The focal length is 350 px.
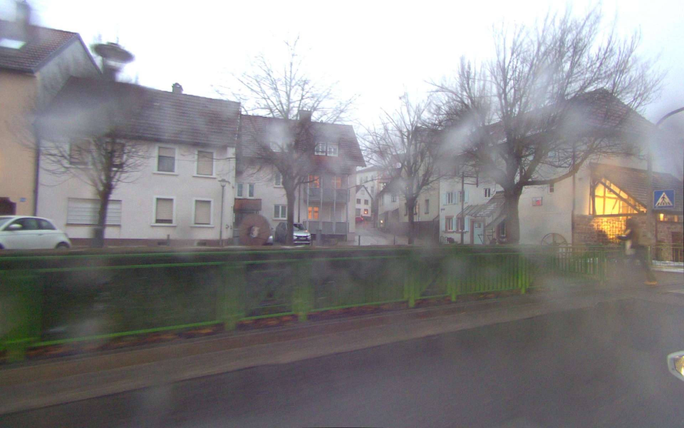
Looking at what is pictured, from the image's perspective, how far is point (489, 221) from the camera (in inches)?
991

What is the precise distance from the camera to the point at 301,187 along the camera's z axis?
101 feet

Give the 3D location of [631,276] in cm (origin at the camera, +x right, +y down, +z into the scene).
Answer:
(813, 164, 994)

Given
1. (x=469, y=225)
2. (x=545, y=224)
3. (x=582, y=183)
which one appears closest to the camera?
(x=582, y=183)

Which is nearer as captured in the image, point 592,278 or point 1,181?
point 592,278

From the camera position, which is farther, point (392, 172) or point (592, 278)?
point (392, 172)

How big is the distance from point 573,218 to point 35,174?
29.6 metres

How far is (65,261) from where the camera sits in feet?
11.9

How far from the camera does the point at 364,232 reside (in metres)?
5.94

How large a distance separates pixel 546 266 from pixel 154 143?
68.0 ft

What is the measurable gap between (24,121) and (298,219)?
60.1ft

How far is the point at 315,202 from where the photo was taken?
31051 millimetres

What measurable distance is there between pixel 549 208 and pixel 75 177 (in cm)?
2754

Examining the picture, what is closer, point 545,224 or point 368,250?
point 368,250

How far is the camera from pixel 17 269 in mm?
3403

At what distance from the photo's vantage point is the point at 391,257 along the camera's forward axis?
591 centimetres

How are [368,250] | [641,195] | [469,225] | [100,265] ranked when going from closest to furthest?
[100,265], [368,250], [641,195], [469,225]

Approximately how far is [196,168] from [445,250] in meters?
18.9

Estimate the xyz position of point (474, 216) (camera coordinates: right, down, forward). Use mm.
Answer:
(10307, -27, 27845)

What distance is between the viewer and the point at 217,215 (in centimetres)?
2185

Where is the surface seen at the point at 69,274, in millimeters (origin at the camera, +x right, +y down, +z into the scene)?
(-2877, 577, 3662)

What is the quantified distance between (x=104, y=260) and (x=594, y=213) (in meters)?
23.9

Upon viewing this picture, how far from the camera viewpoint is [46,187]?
1848cm
